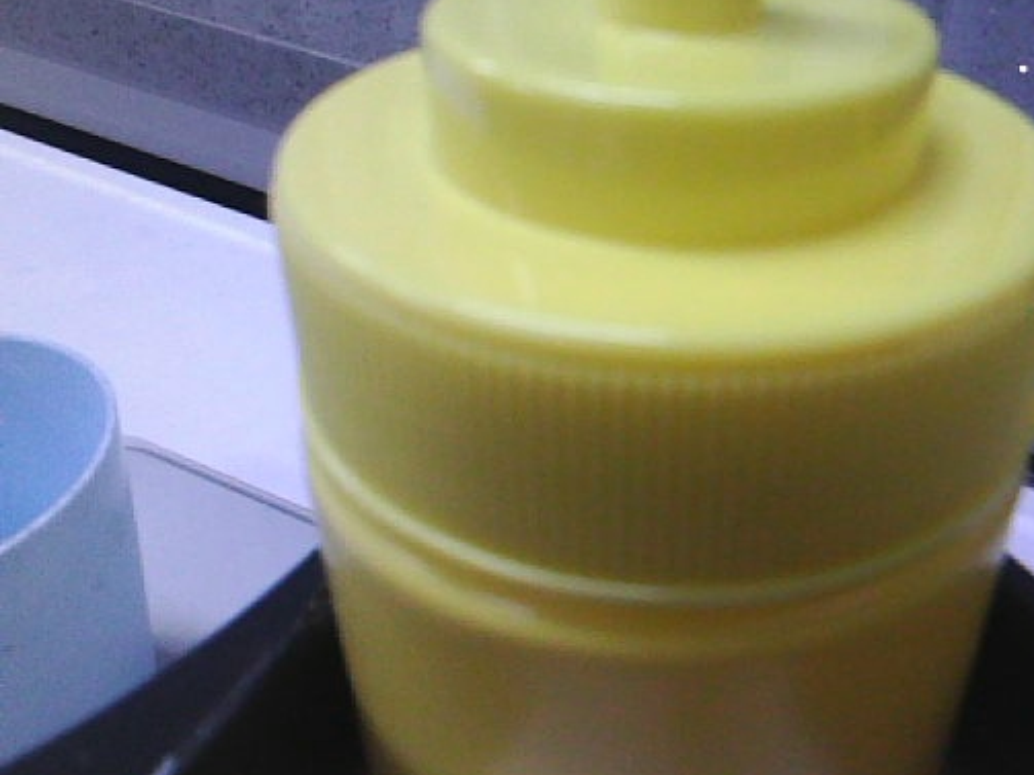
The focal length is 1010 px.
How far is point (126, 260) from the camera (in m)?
0.466
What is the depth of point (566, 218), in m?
0.065
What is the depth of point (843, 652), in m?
0.072
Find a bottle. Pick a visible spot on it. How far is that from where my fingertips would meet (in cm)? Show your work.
Where the fingertips would meet: at (677, 599), depth: about 11.7 cm
Bottle: at (679, 278), depth: about 6.2 cm
Forward = object depth - fingertip depth = 6.2 - 11.7 = -5.5 cm
Right of the fingertips: about -0.1 cm
Down from the fingertips: about -3.5 cm
Distance = sqrt(forward^2 + right^2 + down^2) = sqrt((-5.5)^2 + (-0.1)^2 + (-3.5)^2) = 6.5 cm
